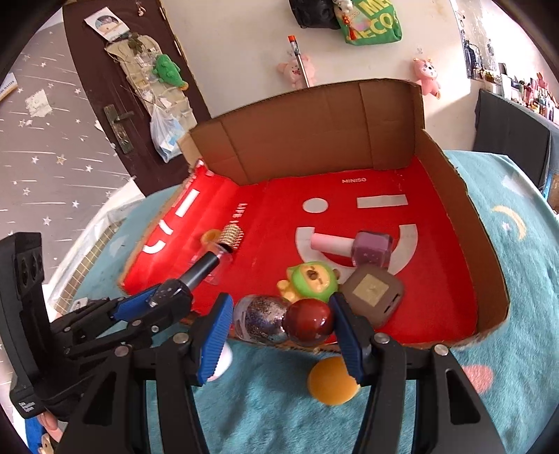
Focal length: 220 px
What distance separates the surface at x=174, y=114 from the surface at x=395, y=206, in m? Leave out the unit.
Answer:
1.166
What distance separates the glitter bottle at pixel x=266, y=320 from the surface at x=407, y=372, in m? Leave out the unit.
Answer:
0.077
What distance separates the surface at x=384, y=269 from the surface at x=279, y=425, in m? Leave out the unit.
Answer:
0.155
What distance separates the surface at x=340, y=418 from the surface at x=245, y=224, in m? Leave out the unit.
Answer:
0.256
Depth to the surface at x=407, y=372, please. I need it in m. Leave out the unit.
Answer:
0.061
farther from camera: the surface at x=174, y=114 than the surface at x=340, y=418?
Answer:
Yes.
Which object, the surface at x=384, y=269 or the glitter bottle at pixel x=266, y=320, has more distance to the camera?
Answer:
surface at x=384, y=269
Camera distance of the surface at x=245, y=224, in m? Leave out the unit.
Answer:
0.295
